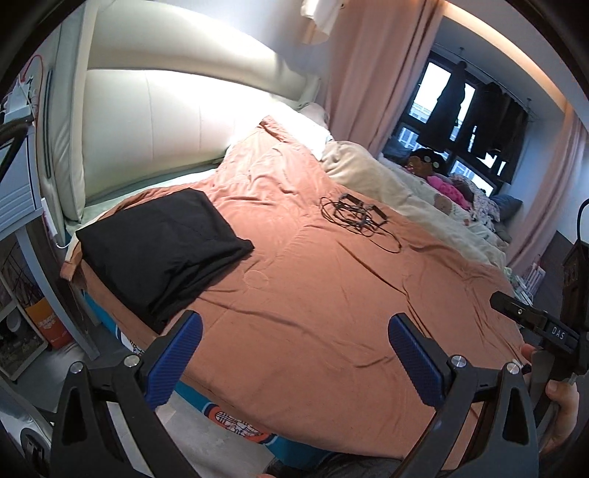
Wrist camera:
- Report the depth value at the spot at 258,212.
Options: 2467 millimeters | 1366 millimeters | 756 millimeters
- 756 millimeters
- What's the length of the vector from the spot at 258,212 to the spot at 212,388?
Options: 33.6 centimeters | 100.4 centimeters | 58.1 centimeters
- 58.1 centimeters
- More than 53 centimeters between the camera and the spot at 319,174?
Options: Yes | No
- Yes
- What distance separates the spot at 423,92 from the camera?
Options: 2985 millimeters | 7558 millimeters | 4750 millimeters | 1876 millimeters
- 1876 millimeters
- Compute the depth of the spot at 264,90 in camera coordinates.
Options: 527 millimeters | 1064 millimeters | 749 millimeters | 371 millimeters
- 1064 millimeters
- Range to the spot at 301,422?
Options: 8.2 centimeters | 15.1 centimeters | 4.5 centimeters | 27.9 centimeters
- 27.9 centimeters
